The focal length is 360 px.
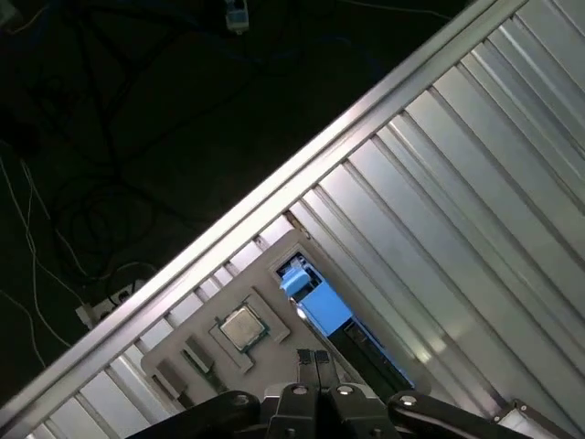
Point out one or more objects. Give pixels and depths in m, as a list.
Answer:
- grey fixture plate (265,274): 0.359 m
- processor chip (243,326): 0.347 m
- disk (315,301): 0.210 m

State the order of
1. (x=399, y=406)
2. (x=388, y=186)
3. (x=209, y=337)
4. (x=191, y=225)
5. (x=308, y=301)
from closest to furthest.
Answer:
(x=399, y=406) < (x=308, y=301) < (x=209, y=337) < (x=388, y=186) < (x=191, y=225)

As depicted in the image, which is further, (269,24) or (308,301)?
(269,24)

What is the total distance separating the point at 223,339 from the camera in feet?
1.142

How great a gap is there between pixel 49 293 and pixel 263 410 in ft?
4.442

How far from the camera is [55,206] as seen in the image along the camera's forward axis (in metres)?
1.192

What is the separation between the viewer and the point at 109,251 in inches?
46.80

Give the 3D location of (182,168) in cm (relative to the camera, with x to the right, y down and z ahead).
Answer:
(-36.5, -18.3, 119.7)

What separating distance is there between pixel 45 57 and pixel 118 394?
4.188ft

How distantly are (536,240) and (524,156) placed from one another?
0.290 feet

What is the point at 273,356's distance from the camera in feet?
1.171

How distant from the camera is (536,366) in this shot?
0.372 m

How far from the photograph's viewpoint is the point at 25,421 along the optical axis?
0.358 meters

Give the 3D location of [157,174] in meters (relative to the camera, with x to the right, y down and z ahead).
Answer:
(-0.447, -0.165, 1.195)

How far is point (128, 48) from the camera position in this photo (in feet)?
3.916

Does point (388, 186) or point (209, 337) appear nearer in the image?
point (209, 337)

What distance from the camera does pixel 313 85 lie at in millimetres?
1222

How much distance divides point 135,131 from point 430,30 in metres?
1.072
